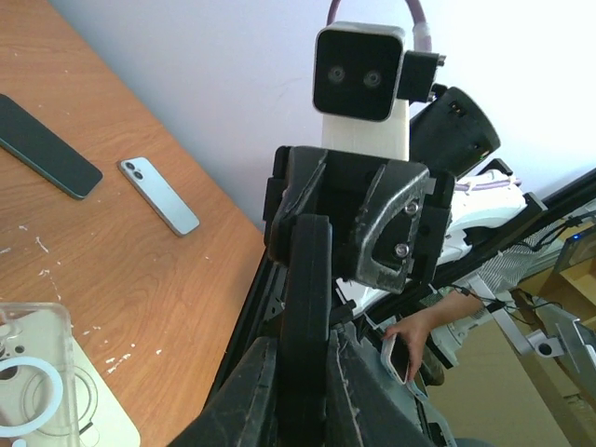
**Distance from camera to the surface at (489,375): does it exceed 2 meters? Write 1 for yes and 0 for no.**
1

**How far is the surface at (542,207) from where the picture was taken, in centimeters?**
roughly 44.9 centimeters

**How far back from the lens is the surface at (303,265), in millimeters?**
roughly 101 millimeters

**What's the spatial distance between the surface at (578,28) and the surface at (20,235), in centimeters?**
roughly 87.7 centimeters

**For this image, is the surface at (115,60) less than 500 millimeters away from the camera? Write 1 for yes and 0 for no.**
0

